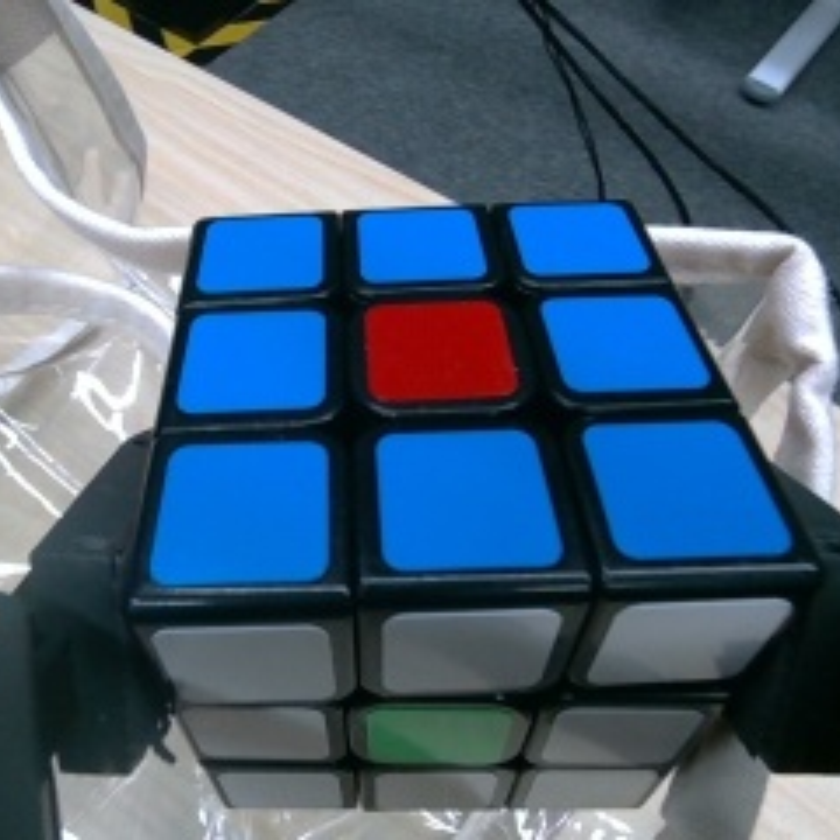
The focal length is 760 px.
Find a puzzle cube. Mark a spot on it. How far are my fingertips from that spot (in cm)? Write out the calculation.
Where the fingertips would meet: at (418, 478), depth ≈ 11.2 cm
Puzzle cube: at (477, 568), depth ≈ 6.5 cm
Forward = object depth − fingertip depth = 6.5 − 11.2 = -4.7 cm
Right of the fingertips ≈ 0.1 cm
Down from the fingertips ≈ 0.4 cm
Total distance = √(forward² + right² + down²) = √((-4.7)² + 0.1² + 0.4²) = 4.7 cm
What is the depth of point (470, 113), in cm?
134.7
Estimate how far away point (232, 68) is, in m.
1.38
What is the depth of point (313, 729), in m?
0.08
